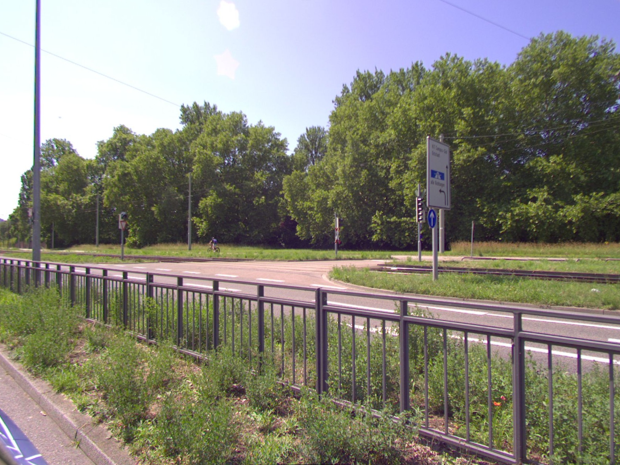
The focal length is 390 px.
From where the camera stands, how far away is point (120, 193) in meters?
63.5

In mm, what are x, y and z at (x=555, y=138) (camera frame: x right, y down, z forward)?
(25020, -9363, 39494)

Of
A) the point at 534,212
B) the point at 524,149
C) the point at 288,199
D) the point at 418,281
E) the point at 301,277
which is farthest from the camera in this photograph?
the point at 288,199

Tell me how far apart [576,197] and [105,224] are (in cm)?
7863

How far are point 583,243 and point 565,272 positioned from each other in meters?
25.0

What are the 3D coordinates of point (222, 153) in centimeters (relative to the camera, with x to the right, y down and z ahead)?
(-1477, -1294, 6481)

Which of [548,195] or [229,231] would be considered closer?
[548,195]

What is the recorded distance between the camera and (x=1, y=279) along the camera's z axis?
34.4 feet

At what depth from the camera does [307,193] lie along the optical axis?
55.2m

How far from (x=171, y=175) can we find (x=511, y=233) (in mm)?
52137

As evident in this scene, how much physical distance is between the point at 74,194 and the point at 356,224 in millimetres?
63448

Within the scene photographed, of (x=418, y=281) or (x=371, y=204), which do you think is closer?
(x=418, y=281)

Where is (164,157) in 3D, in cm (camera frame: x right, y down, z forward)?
(-2558, -1273, 6756)

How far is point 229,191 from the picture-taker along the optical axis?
61.4 metres

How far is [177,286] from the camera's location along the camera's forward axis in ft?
44.6

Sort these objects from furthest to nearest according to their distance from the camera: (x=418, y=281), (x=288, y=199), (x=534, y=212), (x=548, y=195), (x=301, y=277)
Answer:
1. (x=288, y=199)
2. (x=548, y=195)
3. (x=534, y=212)
4. (x=301, y=277)
5. (x=418, y=281)

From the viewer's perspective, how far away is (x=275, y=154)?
69.6m

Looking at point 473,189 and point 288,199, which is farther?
point 288,199

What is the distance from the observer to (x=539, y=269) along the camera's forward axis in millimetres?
17581

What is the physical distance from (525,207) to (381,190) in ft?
60.2

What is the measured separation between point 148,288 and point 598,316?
41.2 feet

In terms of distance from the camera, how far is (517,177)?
40209 millimetres

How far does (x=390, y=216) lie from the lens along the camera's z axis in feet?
157
